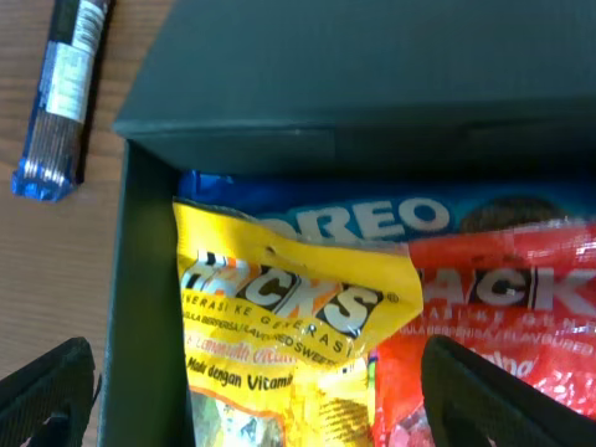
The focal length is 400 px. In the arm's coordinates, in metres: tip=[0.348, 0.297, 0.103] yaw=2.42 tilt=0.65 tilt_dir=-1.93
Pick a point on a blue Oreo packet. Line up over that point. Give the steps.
Blue Oreo packet: pixel (345, 211)
Where the gripper would land: (287, 343)
Offset right in the picture ≈ 0.021 m
Offset up in the picture ≈ 0.049 m
Picture right, in the arm's axes = (cos(yaw), sin(yaw)) = (cos(2.42), sin(2.42)) = (-0.751, 0.661)
Picture up, in the arm's axes = (-sin(yaw), cos(yaw)) = (-0.661, -0.751)
Move = offset right · picture right + offset up · picture up = 0.021 · (-0.751, 0.661) + 0.049 · (-0.661, -0.751) = (-0.048, -0.023) m
Target = tip + move = (0.348, 0.297) + (-0.048, -0.023) = (0.300, 0.274) m
Length of the move = √((-0.048)² + (-0.023)²) = 0.053 m
Already lined up (within 0.02 m)? 0.053 ≥ 0.02, so no
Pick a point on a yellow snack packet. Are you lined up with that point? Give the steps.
Yellow snack packet: pixel (293, 304)
Where the gripper would land: (287, 343)
Offset right in the picture ≈ 0.002 m
Offset up in the picture ≈ 0.013 m
Picture right, in the arm's axes = (cos(yaw), sin(yaw)) = (cos(2.42), sin(2.42)) = (-0.751, 0.661)
Picture up, in the arm's axes = (-sin(yaw), cos(yaw)) = (-0.661, -0.751)
Move = offset right · picture right + offset up · picture up = 0.002 · (-0.751, 0.661) + 0.013 · (-0.661, -0.751) = (-0.010, -0.008) m
Target = tip + move = (0.348, 0.297) + (-0.010, -0.008) = (0.338, 0.289) m
Length of the move = √((-0.010)² + (-0.008)²) = 0.013 m
Lined up (within 0.02 m)? 0.013 < 0.02, so yes
